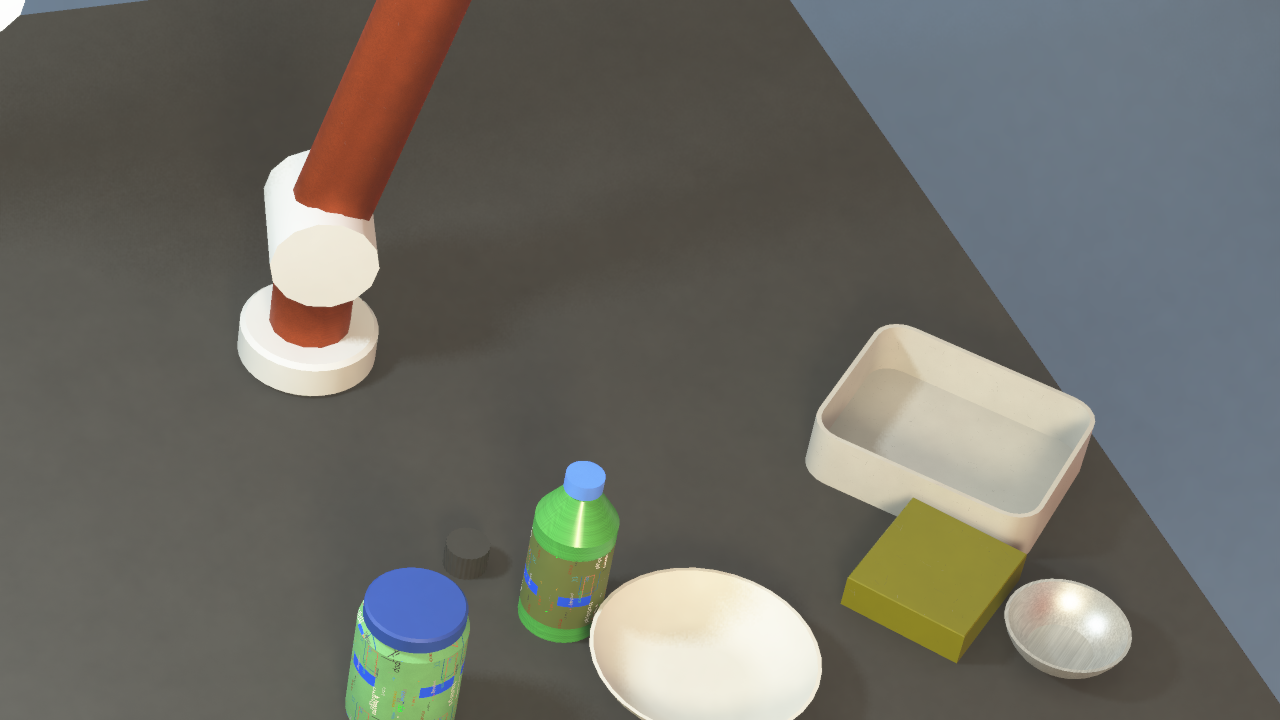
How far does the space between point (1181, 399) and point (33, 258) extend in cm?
155.0

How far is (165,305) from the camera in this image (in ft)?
9.68

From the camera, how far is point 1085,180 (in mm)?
4316

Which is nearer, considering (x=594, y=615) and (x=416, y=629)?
(x=416, y=629)

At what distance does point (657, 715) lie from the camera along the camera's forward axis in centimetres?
268.0

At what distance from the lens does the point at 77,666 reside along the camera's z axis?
2.64 metres

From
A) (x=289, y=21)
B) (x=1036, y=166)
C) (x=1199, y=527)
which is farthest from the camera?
(x=1036, y=166)

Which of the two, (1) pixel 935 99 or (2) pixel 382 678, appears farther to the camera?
(1) pixel 935 99

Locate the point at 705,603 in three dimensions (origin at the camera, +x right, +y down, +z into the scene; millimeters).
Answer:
(51, 189, 2763)

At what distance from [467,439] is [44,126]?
0.51 m

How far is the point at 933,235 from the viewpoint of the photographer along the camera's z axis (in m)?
3.18

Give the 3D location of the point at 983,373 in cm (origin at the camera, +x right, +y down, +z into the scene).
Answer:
(28.8, 1.1, 298.7)

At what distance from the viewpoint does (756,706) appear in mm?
2707

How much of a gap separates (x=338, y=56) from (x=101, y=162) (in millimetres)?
272

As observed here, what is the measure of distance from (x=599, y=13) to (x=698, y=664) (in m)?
0.84

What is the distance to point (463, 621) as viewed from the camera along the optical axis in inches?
101.22

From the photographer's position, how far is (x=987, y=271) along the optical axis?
13.636 ft
